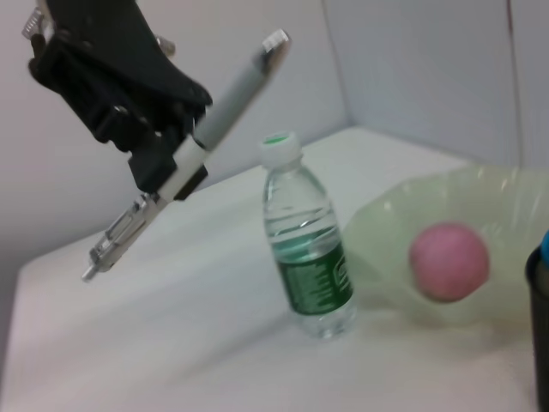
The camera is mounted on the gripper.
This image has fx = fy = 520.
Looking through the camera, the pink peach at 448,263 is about 0.422 m away.
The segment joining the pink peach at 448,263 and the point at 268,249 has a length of 0.251 m.
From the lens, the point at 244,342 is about 0.476 m away.
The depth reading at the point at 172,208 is 0.831 m.
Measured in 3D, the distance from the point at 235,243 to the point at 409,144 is 0.319 m.
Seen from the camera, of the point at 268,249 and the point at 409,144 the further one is the point at 409,144.
